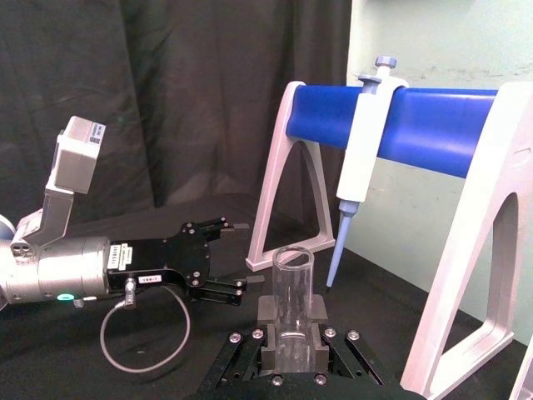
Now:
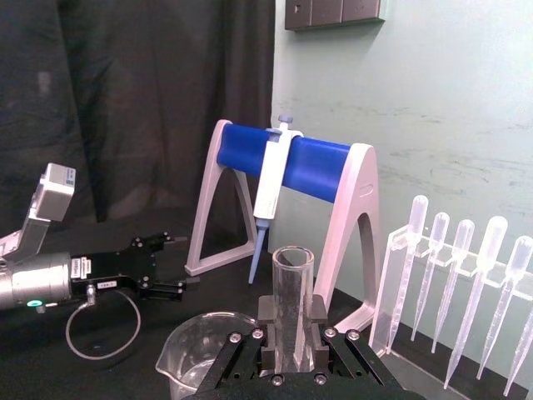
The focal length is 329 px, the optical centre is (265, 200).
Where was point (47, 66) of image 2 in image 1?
[103, 36]
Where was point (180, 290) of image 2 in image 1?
[239, 291]
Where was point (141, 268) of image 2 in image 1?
[192, 261]
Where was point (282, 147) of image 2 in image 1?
[381, 101]
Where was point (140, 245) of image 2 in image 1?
[192, 232]
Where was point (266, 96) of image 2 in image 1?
[341, 66]
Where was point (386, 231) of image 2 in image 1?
hidden
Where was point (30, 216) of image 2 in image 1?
[48, 186]
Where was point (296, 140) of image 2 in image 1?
[400, 92]
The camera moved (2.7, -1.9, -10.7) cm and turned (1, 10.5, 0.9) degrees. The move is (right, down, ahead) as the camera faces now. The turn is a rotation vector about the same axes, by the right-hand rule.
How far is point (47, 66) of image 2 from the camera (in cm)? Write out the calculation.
Same point in image 1: (103, 36)
Lens distortion: small
Without the rotation = (103, 36) rotated by (-1, -10.5, -0.9) degrees = (19, 27)
Disparity in y = 27 − 66 = -39 px
Pixels from centre = 27 − 200 = -173 px
Depth = (focal length × move down − pixels from centre × move ahead) ÷ disparity = (329 × (-1.9) − (-173) × (-10.7)) ÷ (-39) = (-625.1 − 1851.1) ÷ (-39) = -2476.2 ÷ (-39) = 63.5 cm
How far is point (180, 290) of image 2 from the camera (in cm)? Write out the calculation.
Same point in image 1: (239, 291)
Lens distortion: small
Without the rotation = (239, 291) rotated by (-1, -10.5, -0.9) degrees = (178, 301)
Disparity in y = 301 − 290 = 11 px
Pixels from centre = 301 − 200 = 101 px
Depth = (focal length × move down − pixels from centre × move ahead) ÷ disparity = (329 × (-1.9) − 101 × (-10.7)) ÷ 11 = (-625.1 − (-1080.7)) ÷ 11 = 455.6 ÷ 11 = 41.4 cm
